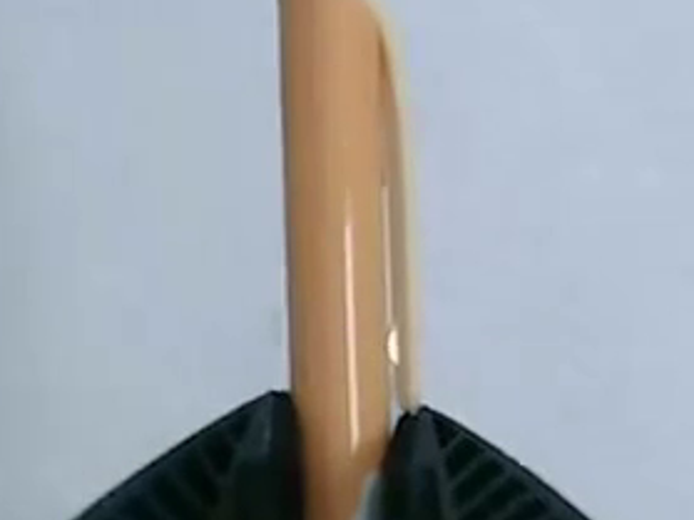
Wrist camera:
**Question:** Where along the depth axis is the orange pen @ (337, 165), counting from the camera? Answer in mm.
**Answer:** It's 142 mm away.

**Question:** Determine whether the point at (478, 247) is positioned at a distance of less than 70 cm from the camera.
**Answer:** yes

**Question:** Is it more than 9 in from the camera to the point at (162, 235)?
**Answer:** yes

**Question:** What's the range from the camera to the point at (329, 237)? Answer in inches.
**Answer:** 5.6 in.

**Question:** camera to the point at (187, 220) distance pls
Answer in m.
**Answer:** Looks like 0.291 m.

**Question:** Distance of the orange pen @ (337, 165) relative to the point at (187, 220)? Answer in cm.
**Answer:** Straight line: 15.5 cm.

